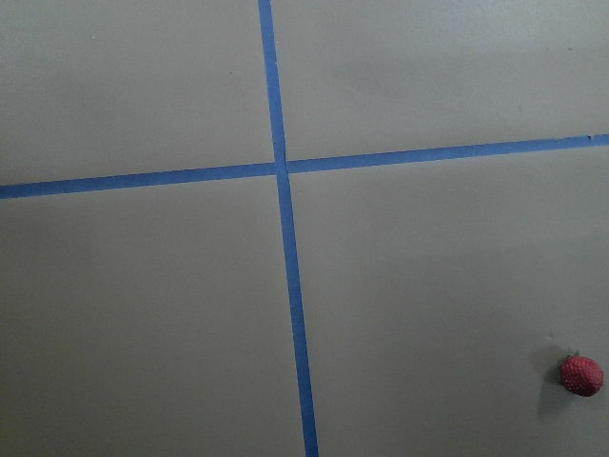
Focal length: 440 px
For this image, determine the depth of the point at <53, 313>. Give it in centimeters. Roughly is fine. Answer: 33
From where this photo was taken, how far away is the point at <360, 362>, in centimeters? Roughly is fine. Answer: 35
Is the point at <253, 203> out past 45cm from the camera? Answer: no
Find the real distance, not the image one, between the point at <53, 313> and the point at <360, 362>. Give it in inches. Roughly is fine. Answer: 9
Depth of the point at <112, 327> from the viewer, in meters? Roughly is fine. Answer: 0.33
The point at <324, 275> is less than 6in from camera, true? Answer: no
